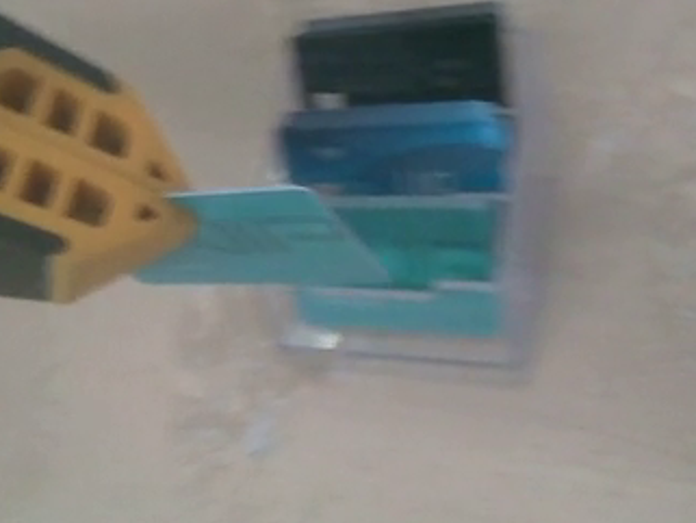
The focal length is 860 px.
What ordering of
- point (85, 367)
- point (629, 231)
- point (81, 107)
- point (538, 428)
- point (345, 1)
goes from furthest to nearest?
point (345, 1)
point (85, 367)
point (629, 231)
point (538, 428)
point (81, 107)

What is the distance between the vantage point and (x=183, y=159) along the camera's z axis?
448 millimetres

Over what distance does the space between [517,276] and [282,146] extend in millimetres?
106

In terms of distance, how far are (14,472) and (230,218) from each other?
23.3 centimetres

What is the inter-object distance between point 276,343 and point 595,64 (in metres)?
0.19

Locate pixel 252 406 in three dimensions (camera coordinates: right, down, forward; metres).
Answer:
(-0.040, 0.060, 0.357)

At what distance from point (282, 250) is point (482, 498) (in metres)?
0.13

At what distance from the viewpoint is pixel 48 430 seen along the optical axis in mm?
392

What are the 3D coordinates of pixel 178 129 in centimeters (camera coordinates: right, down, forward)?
(-9.2, -7.2, 46.1)

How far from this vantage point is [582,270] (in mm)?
331

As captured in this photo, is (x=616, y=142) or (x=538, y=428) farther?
(x=616, y=142)

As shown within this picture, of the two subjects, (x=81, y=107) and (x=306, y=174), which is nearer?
(x=81, y=107)

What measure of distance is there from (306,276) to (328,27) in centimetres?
13.3

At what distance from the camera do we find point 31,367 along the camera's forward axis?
0.41 meters

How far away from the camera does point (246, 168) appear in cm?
42.6

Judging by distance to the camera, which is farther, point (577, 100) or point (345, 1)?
point (345, 1)

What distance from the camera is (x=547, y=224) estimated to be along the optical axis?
1.129 ft

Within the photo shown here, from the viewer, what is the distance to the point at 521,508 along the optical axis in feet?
0.97

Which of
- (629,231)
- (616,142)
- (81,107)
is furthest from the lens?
(616,142)

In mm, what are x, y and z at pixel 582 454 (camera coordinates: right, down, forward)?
(81, 67, 296)

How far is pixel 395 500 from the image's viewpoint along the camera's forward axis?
0.31 meters

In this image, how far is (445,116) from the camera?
1.025 ft
